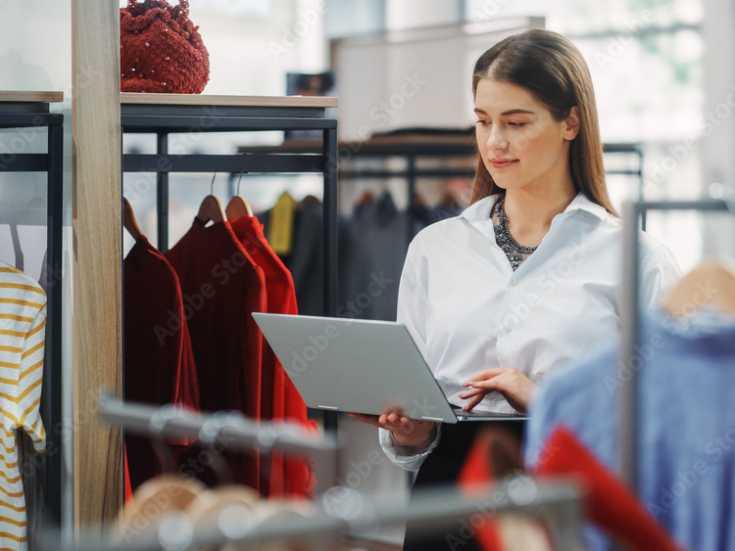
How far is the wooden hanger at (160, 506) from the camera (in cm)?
76.2
